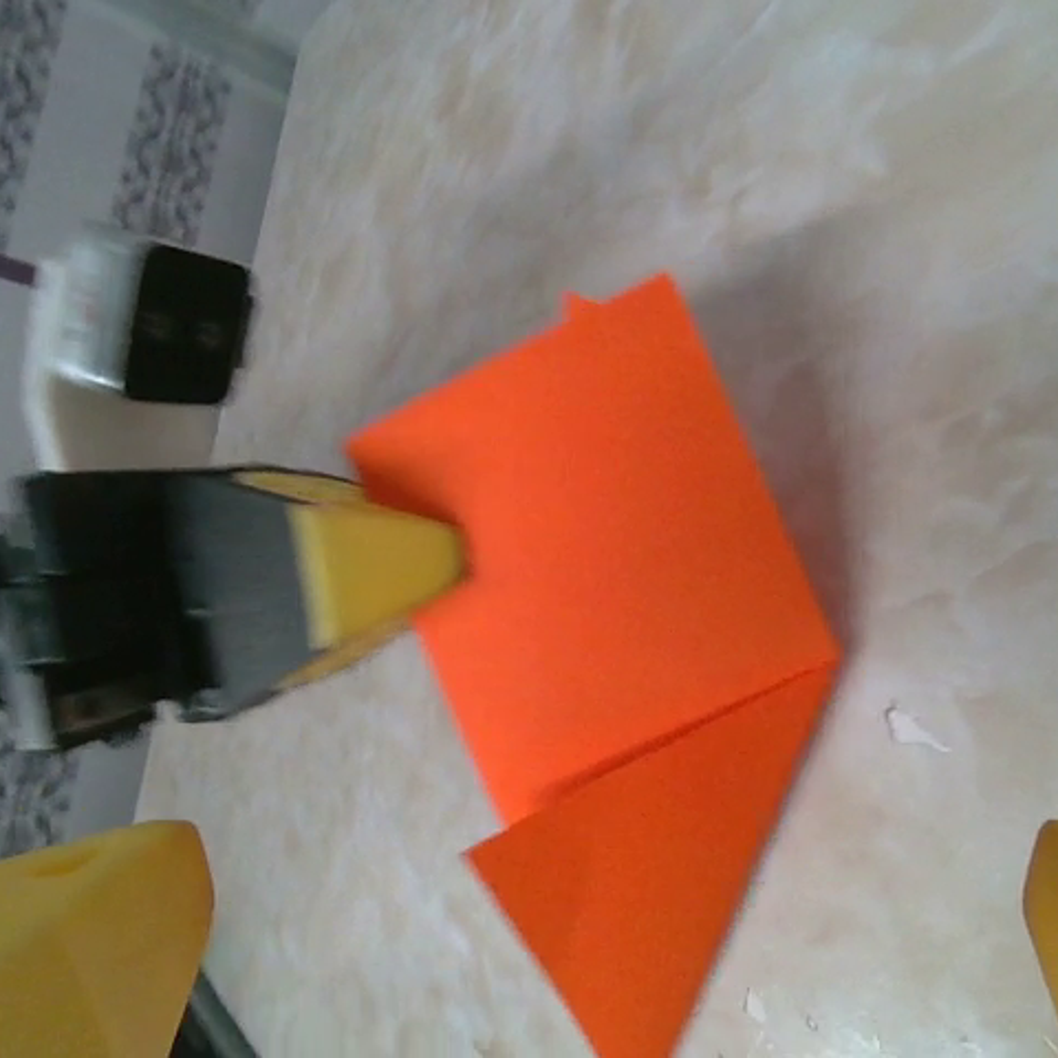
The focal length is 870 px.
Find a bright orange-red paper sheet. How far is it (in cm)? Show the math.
Position in the image: (638, 655)
Opposite edges: (483, 366), (729, 922)
Apparent span = sqrt((729 - 483)^2 + (922 - 366)^2) = 608 px
Actual span: about 14.8 cm
Depth = focal length * actual span / apparent span = 870 * 14.8 / 608 = 21.2 cm
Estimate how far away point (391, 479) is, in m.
0.220
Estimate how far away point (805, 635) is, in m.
0.198
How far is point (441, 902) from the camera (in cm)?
31.9
